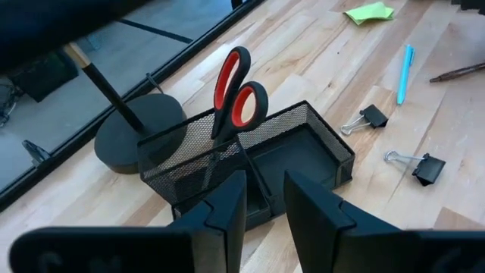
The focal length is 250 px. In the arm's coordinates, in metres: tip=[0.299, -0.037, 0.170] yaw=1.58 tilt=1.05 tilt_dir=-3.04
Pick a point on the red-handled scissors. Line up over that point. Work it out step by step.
Red-handled scissors: at (231, 94)
Spot straight below the gripper: (285, 270)
Offset right in the image ≈ -0.030 m
Offset up in the image ≈ 0.120 m
Image right, in the arm's axes = (cos(yaw), sin(yaw)) = (cos(1.58), sin(1.58)) = (-0.009, 1.000)
Image up, in the arm's axes = (-sin(yaw), cos(yaw)) = (-1.000, -0.009)
Move = offset right × image right + offset up × image up = -0.030 × (-0.009, 1.000) + 0.120 × (-1.000, -0.009) = (-0.120, -0.031) m
Goal = tip + move = (0.299, -0.037) + (-0.120, -0.031) = (0.179, -0.068) m
Distance to move = √((-0.120)² + (-0.031)²) = 0.124 m
Lined up before the move (within 0.02 m)? 0.124 ≥ 0.02, so no
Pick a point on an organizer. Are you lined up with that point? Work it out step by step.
Organizer: at (295, 143)
Spot straight below the gripper: (285, 270)
Offset right in the image ≈ 0.031 m
Offset up in the image ≈ 0.156 m
Image right, in the arm's axes = (cos(yaw), sin(yaw)) = (cos(1.58), sin(1.58)) = (-0.009, 1.000)
Image up, in the arm's axes = (-sin(yaw), cos(yaw)) = (-1.000, -0.009)
Move = offset right × image right + offset up × image up = 0.031 × (-0.009, 1.000) + 0.156 × (-1.000, -0.009) = (-0.156, 0.030) m
Goal = tip + move = (0.299, -0.037) + (-0.156, 0.030) = (0.143, -0.007) m
Distance to move = √((-0.156)² + 0.030²) = 0.159 m
Lined up (within 0.02 m)? 0.159 ≥ 0.02, so no
